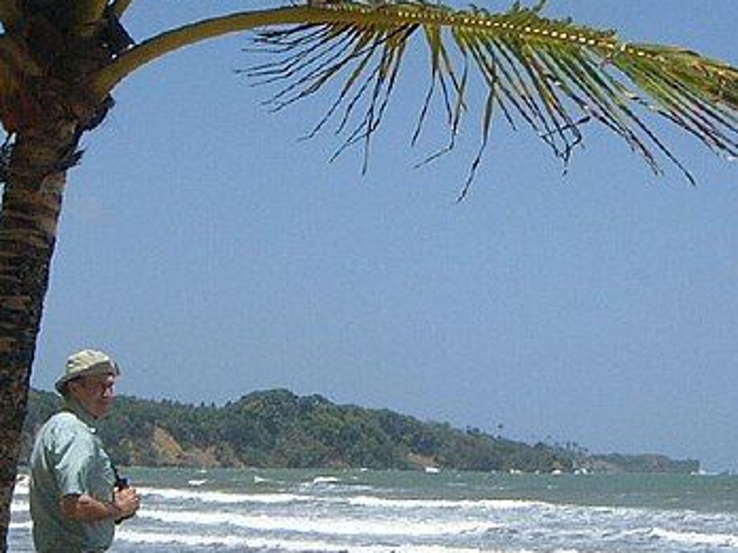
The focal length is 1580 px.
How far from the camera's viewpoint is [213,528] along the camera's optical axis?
35.8m

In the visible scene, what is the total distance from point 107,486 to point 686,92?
228cm

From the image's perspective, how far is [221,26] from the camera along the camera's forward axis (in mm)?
4185

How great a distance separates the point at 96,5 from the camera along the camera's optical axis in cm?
405

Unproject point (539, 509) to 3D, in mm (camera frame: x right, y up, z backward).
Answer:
(5137, -7034, -47144)

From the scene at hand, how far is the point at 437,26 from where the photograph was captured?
414 centimetres

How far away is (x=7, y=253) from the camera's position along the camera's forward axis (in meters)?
4.07

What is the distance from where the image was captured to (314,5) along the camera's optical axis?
169 inches

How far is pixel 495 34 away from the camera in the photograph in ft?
13.3

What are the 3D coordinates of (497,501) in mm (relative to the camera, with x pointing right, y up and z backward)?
(4318, -7581, -52843)

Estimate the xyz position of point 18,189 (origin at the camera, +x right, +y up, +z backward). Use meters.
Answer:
(-0.88, 0.22, -4.07)

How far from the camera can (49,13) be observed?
158 inches

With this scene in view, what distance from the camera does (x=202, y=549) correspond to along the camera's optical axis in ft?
94.2
